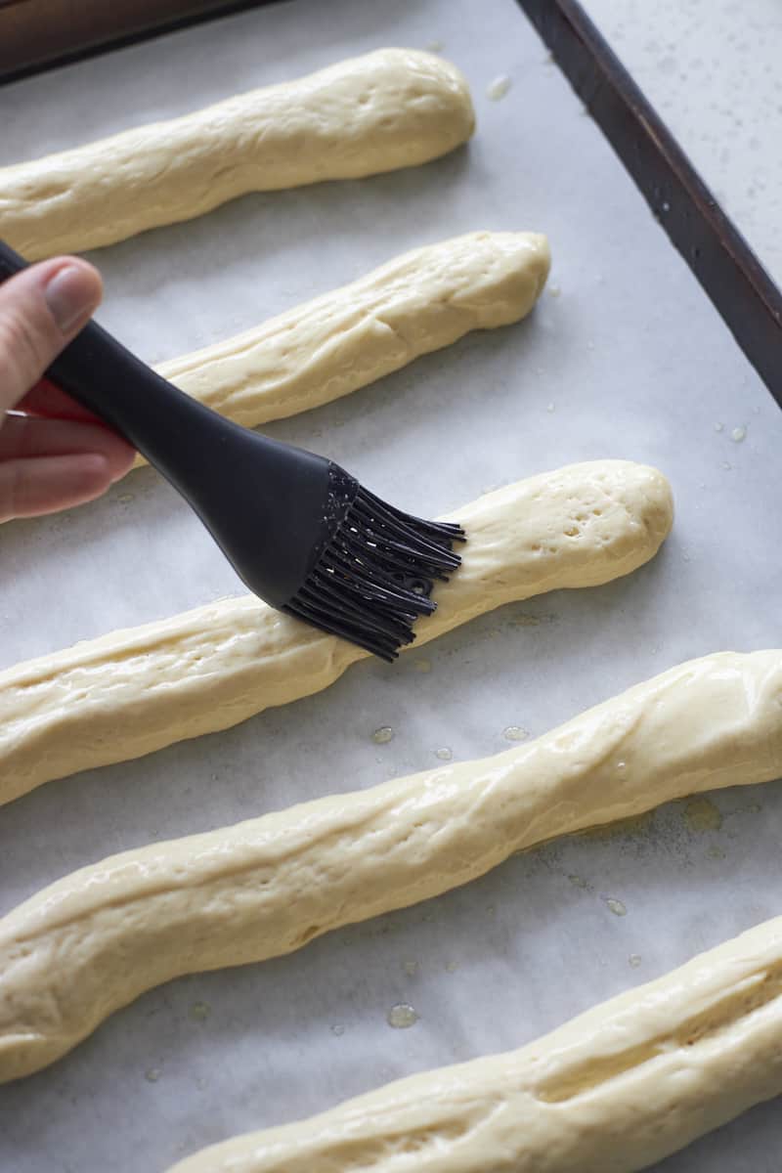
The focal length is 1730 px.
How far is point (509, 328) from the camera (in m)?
0.486
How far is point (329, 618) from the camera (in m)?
0.426
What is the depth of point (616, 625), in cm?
45.1
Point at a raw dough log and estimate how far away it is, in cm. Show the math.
Location: (369, 327)
Endpoints: (137, 461), (548, 253)
Span in pixels = √((548 - 137)² + (461 - 253)²) = 461 px
Actual span ≈ 12.5 cm
Distance from the camera = focal length · actual span / span in pixels = 1730 · 12.5 / 461 = 46.9 cm
